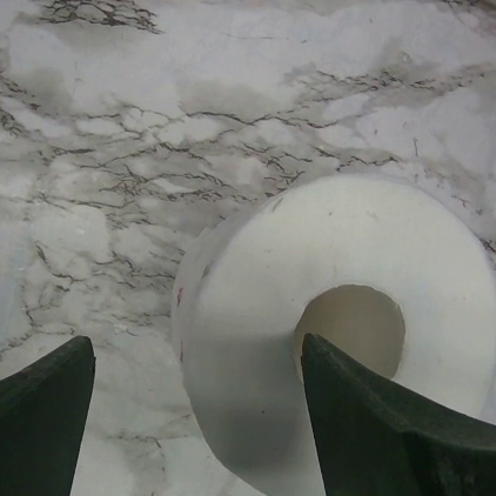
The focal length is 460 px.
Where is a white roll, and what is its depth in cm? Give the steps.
Pixel: (369, 238)
Opposite edges: (194, 409), (478, 243)
Size in pixels = sqrt((478 - 194)**2 + (409 - 243)**2) = 329 px
Actual size ~ 10.9 cm
Distance from the camera = focal length * actual size / size in pixels = 460 * 10.9 / 329 = 15.2 cm
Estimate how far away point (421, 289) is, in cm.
15.2
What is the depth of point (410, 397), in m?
0.09
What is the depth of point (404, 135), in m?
0.27
